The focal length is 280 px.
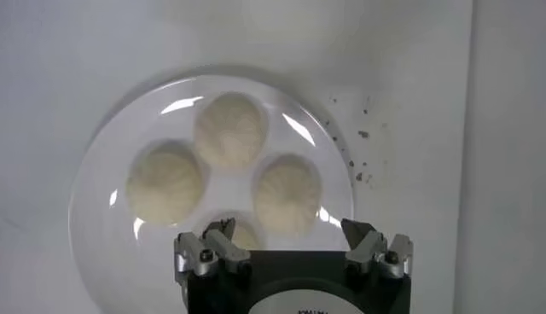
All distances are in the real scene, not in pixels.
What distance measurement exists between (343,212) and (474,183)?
20.2 cm

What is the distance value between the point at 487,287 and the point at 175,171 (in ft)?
1.475

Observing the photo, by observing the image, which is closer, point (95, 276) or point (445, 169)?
point (95, 276)

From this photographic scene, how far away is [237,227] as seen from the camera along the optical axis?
1.097 ft

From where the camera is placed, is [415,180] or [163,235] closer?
[163,235]

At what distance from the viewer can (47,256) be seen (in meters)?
0.307

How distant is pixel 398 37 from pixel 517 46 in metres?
0.186

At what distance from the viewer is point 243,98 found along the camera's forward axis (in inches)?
12.74

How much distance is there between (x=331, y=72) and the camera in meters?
0.356

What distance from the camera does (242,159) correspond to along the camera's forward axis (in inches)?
13.16

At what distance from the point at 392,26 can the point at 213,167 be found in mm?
299

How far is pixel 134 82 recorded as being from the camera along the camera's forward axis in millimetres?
321

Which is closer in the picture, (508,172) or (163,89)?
(163,89)

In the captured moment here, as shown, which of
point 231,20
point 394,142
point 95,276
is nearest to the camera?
point 95,276

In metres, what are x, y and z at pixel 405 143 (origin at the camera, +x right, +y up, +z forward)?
(0.173, 0.019, 0.372)

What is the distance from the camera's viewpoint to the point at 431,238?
1.241ft

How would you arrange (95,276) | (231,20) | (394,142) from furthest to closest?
(394,142) > (231,20) > (95,276)

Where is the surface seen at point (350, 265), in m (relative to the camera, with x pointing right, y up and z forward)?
(0.040, -0.058, 0.150)

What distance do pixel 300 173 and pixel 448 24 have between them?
294mm

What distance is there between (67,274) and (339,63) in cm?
40.6

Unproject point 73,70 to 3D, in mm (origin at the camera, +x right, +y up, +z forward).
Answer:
(-228, 99, 311)

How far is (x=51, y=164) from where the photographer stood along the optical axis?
12.10 inches

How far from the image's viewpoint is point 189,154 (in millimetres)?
325
